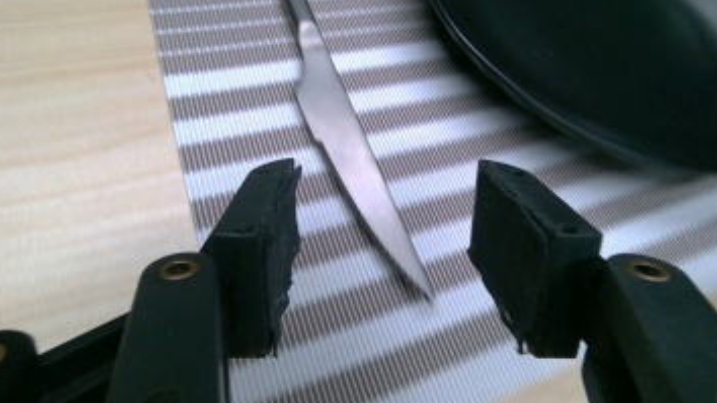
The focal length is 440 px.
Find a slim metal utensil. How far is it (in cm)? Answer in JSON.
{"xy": [323, 96], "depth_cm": 18.4}
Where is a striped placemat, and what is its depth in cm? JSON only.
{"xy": [387, 355], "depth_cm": 13.9}
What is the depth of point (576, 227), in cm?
7.4
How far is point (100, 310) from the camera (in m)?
0.13
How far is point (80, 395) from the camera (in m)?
0.06
